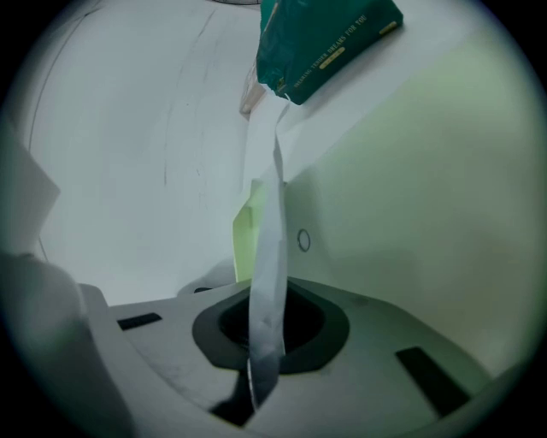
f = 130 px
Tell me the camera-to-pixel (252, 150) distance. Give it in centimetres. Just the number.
39.1
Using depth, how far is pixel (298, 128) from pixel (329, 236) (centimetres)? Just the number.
16.2
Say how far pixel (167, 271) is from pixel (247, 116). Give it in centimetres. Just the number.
80.3
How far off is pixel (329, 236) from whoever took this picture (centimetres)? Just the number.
13.4
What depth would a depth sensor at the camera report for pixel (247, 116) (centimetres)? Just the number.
46.7
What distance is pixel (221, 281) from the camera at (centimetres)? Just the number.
62.8
